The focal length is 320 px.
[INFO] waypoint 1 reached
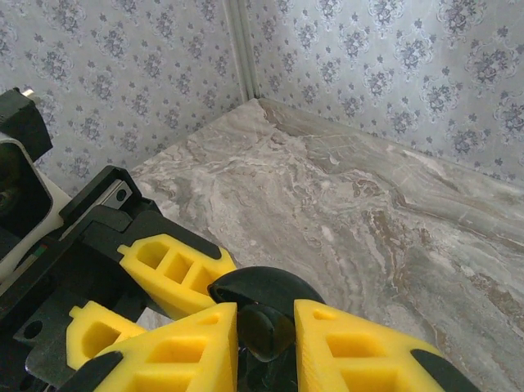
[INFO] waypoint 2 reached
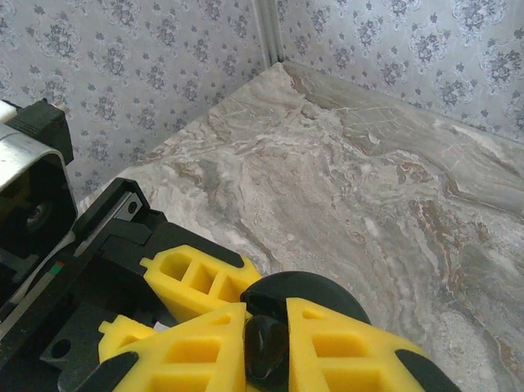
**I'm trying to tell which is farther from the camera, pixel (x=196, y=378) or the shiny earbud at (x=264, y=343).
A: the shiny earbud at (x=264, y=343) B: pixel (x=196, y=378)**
A

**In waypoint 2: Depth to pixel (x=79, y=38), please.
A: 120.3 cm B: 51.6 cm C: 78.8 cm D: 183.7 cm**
B

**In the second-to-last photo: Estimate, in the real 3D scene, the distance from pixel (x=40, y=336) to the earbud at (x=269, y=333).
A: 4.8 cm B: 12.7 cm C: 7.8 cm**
C

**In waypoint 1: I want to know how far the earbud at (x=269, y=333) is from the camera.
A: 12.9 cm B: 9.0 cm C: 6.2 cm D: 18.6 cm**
B

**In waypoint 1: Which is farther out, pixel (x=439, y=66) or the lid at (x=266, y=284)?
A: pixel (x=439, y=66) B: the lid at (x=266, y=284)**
A

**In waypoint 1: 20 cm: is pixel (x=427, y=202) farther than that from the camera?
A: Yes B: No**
A

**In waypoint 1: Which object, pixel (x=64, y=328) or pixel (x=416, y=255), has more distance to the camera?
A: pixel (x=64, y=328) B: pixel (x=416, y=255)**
B

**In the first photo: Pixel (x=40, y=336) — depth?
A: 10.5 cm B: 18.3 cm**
A

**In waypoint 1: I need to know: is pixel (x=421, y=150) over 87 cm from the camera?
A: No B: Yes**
A

